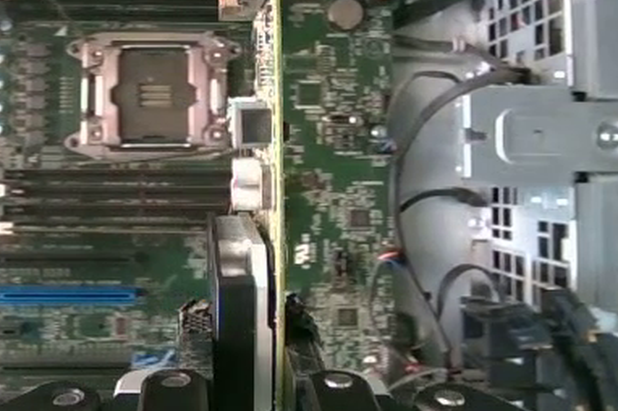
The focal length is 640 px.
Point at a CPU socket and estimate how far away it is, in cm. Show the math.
Pixel: (156, 86)
Opposite edges: (81, 96), (225, 96)
Apparent size = 225 - 81 = 144 px
True size ≈ 8.4 cm
Distance = focal length × true size / apparent size = 640 × 8.4 / 144 = 37.3 cm
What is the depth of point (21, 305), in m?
0.368
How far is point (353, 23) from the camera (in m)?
0.380
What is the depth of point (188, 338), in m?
0.137
